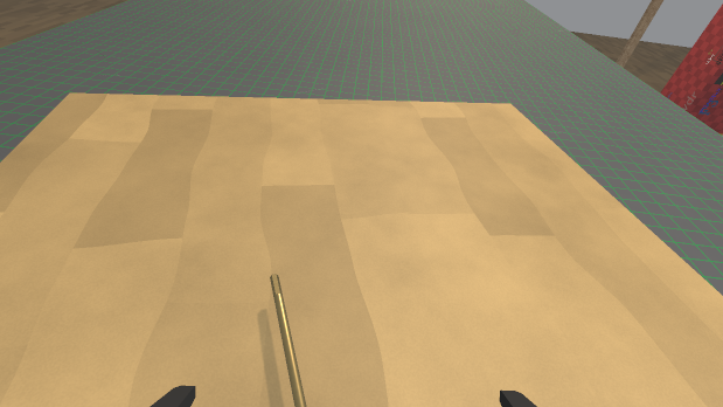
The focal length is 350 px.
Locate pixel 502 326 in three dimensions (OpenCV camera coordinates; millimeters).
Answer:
(60, 53, 149)

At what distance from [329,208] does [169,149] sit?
0.11 meters

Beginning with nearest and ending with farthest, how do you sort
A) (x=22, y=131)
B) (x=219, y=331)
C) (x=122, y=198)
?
1. (x=219, y=331)
2. (x=122, y=198)
3. (x=22, y=131)

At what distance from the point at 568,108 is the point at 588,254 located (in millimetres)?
214

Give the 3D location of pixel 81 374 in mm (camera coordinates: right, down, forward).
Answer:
(-94, 58, 116)

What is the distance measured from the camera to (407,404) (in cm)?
12.2

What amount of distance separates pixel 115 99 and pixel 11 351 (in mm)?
197

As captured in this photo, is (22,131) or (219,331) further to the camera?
(22,131)

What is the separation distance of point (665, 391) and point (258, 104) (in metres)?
0.29

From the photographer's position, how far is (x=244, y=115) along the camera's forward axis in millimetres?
261

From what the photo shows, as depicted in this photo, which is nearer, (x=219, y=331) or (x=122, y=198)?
(x=219, y=331)

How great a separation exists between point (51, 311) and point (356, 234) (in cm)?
12.8

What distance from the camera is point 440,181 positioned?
0.737 feet

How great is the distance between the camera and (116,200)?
0.18 metres

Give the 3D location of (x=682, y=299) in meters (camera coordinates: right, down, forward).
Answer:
(0.157, 0.047, 0.173)

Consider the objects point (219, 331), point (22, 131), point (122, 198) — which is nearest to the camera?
point (219, 331)

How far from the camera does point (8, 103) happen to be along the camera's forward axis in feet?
0.78

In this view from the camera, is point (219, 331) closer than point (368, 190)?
Yes

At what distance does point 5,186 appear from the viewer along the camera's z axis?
0.18m

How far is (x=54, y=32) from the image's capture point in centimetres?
34.5

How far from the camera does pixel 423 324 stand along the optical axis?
0.478ft

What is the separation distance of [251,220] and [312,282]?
5.0 cm

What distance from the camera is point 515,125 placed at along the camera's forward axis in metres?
0.30
